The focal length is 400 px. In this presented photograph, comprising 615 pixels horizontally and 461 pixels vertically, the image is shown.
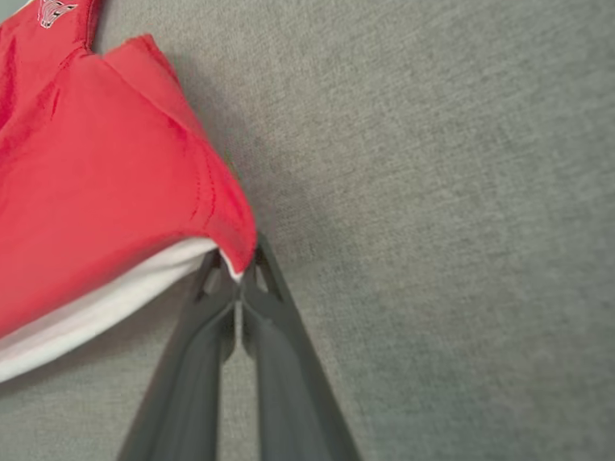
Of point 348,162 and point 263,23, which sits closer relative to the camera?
point 348,162

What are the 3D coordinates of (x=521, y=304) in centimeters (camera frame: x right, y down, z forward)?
(4.6, 1.6, 9.9)

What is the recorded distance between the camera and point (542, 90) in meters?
0.099

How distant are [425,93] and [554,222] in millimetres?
43

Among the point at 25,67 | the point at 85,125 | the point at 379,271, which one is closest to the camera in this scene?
the point at 379,271

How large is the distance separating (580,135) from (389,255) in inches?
1.88

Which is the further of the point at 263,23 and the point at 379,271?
the point at 263,23

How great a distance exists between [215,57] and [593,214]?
5.02 inches

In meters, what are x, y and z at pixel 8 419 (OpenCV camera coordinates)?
(-0.183, 0.119, 0.218)

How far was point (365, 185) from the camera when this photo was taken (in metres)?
0.117

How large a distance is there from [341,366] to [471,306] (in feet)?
0.124

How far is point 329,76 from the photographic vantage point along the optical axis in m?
0.125

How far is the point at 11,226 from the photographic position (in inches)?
7.69

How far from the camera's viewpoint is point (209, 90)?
150 millimetres

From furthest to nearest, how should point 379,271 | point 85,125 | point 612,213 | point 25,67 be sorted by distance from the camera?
point 25,67
point 85,125
point 379,271
point 612,213

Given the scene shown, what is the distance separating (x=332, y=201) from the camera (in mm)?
121

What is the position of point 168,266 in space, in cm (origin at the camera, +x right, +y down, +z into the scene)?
(-4.6, 1.2, 12.7)

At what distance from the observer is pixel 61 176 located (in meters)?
0.180

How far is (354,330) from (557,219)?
0.176 feet

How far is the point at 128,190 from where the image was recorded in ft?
0.483

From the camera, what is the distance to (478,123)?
105 millimetres

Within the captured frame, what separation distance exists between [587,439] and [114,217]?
0.152 m

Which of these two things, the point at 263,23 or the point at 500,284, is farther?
the point at 263,23
